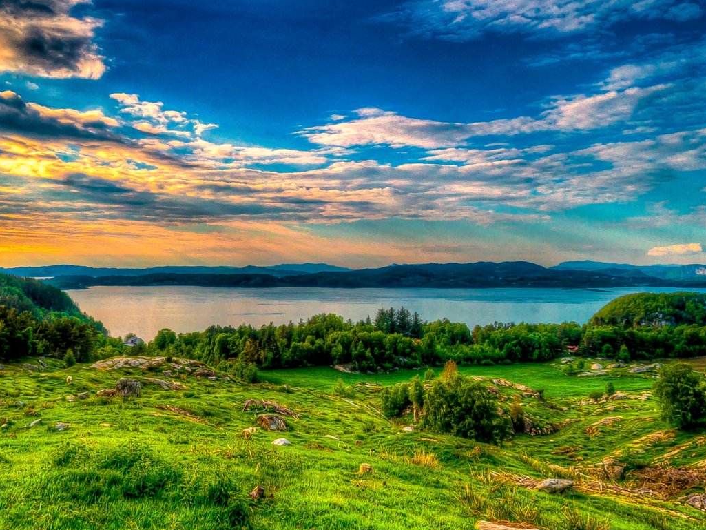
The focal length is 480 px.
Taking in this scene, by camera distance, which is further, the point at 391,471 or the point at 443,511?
the point at 391,471

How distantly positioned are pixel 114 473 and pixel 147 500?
126 centimetres

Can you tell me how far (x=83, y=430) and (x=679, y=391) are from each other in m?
42.0

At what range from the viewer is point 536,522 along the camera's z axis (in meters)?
13.8

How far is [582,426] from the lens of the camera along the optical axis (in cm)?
5403

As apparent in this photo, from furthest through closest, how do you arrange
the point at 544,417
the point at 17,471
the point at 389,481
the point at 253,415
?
the point at 544,417
the point at 253,415
the point at 389,481
the point at 17,471

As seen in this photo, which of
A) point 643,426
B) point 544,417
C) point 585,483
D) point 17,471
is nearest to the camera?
point 17,471

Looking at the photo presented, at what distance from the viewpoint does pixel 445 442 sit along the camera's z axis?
2496cm

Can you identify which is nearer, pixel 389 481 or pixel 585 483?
pixel 389 481

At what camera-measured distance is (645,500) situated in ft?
75.2

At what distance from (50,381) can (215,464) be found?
3104 centimetres

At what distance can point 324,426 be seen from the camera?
32.0m

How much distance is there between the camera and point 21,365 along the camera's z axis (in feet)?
204

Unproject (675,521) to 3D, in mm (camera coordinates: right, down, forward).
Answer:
(8966, 7731, 18185)

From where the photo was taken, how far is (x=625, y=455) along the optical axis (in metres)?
39.2

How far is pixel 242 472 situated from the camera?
1364 centimetres

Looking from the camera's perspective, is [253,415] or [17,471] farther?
[253,415]

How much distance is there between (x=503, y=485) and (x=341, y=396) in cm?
6099

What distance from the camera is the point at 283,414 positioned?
112ft

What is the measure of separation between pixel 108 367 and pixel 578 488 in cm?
5170

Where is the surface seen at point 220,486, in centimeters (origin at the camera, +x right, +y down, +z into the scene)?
(-344, 537, 1129)

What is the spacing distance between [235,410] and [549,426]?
36490mm

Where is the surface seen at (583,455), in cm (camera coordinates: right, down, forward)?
(1535, 1403, 4223)
